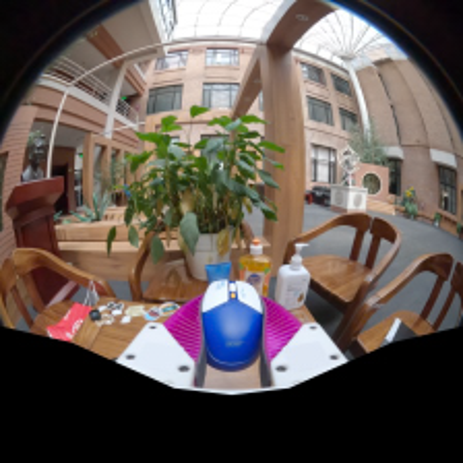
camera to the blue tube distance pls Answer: 43.5 centimeters
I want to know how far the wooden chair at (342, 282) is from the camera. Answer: 86.3 centimeters
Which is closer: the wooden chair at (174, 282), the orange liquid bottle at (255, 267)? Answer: the orange liquid bottle
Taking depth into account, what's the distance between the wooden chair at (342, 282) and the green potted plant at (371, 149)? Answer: 867.7 centimeters
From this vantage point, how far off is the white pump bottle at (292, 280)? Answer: 44.4 centimeters
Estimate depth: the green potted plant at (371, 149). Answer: 579.6 centimeters
